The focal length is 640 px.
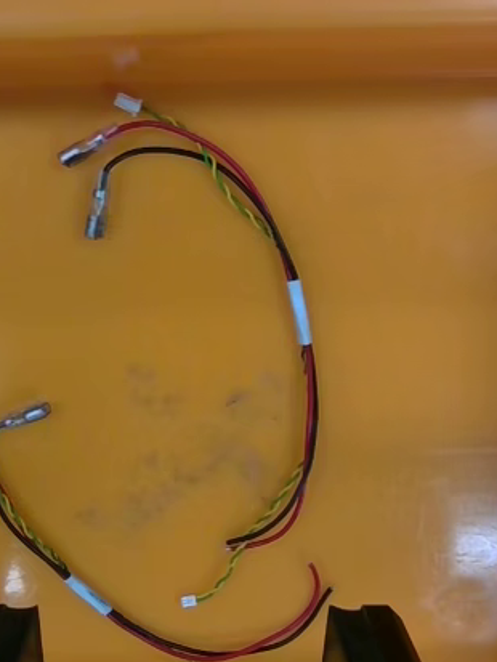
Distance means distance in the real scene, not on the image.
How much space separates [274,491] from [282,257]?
90 millimetres

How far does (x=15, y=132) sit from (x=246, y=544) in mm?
173

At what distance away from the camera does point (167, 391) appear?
0.228 meters

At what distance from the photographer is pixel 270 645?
0.263 m

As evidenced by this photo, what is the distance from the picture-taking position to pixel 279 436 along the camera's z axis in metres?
0.237

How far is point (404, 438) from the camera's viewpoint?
24.3 cm

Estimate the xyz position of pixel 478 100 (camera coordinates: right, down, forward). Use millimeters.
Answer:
(74, -75, 211)

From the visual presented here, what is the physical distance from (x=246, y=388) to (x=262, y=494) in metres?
0.044

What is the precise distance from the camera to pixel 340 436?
240 mm

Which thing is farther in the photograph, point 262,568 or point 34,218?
point 262,568

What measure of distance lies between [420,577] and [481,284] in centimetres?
12.0

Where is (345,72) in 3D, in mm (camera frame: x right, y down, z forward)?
(30, -79, 196)

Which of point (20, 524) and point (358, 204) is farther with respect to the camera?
point (20, 524)

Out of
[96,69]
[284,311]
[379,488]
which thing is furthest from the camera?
[379,488]

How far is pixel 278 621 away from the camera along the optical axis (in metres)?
0.260

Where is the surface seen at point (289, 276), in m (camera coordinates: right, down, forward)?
(0.014, -0.019, 0.218)

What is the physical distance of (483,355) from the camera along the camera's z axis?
236 millimetres

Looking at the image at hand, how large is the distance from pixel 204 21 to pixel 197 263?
0.091 m

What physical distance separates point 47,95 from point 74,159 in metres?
0.022

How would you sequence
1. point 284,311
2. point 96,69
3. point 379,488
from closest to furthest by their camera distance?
point 96,69
point 284,311
point 379,488

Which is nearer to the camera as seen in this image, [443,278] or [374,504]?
[443,278]

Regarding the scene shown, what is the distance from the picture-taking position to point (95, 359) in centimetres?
22.2

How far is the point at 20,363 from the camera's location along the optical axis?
0.721 ft
